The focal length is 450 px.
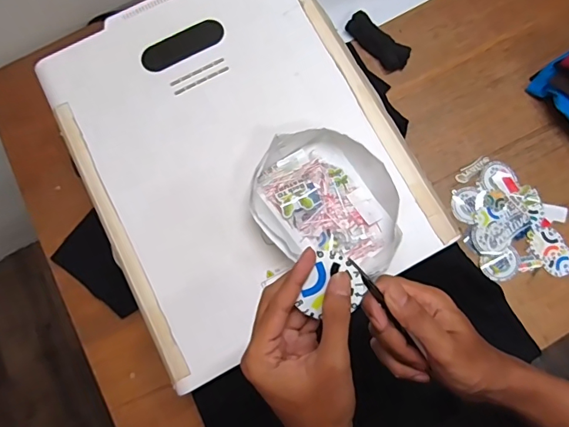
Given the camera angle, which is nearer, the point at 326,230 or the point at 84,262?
the point at 326,230

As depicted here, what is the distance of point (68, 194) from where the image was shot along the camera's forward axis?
0.824 m

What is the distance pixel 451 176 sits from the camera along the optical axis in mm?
735

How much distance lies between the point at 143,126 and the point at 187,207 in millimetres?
132

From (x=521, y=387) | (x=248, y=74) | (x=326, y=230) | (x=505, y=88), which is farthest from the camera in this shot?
(x=505, y=88)

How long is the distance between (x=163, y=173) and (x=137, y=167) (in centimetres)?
3.6

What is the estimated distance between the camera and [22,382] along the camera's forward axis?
1.537 metres

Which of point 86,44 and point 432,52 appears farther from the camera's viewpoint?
point 432,52

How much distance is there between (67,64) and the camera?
66.3 centimetres

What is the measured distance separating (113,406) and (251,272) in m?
0.330

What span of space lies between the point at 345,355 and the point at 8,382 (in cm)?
159.7

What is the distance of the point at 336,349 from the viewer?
1.052 ft

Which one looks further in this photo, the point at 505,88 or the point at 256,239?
the point at 505,88

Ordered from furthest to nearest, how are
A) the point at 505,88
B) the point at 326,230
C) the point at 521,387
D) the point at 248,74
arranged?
the point at 505,88
the point at 248,74
the point at 326,230
the point at 521,387

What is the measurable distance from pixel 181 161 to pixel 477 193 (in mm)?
472

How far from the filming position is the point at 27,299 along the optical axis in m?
1.657

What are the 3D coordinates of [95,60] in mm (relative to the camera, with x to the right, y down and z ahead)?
(-265, -216, 661)

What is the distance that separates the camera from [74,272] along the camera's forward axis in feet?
2.537

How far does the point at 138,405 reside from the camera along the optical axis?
2.328 ft

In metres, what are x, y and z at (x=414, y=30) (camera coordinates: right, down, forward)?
(0.243, -0.341, 0.810)

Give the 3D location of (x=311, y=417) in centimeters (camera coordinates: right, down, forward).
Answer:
(2.0, 14.3, 31.8)

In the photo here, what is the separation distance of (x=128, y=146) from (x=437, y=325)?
0.471m

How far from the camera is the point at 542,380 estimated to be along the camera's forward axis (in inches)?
13.71
